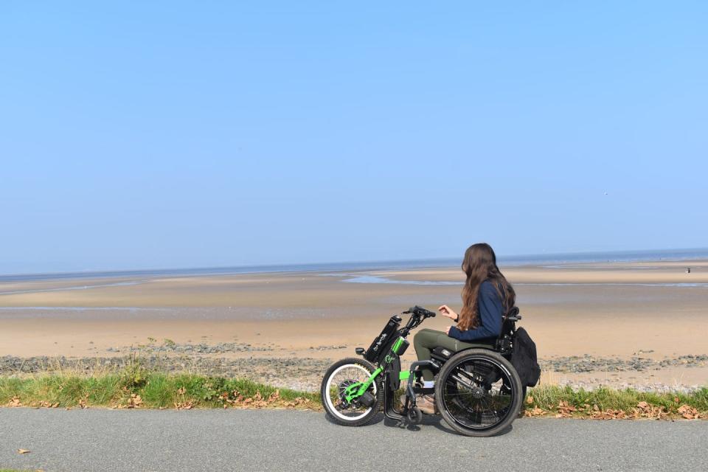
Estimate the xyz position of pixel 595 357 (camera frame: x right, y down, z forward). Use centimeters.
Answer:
(591, 297, 1553)

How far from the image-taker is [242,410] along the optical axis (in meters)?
7.12

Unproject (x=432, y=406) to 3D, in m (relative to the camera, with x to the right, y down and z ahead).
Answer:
(0.77, 1.68, 6.26)

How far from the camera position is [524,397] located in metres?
6.45

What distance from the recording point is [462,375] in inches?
243

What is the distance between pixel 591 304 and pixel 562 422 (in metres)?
23.7

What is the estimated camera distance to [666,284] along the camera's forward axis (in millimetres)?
41031

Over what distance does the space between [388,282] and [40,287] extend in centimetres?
3655

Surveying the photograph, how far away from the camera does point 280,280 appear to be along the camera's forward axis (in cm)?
6506

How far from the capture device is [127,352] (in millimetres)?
17797

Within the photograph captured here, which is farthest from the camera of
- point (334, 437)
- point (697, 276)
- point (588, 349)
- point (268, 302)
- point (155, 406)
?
point (697, 276)

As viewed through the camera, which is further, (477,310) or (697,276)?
(697,276)

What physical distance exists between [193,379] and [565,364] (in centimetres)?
960

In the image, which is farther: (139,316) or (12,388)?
(139,316)

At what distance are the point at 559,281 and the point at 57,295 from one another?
37729 millimetres

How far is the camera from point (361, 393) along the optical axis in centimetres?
637

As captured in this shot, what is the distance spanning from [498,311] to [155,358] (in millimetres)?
12260

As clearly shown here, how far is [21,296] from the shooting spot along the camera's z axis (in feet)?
157

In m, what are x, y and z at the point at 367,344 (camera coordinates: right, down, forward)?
(0.38, 3.02, 17.64)

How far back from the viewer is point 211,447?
18.7ft

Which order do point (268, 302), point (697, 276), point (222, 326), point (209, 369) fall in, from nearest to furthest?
point (209, 369)
point (222, 326)
point (268, 302)
point (697, 276)

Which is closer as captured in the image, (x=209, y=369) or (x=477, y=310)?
(x=477, y=310)

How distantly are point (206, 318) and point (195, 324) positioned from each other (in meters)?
2.24
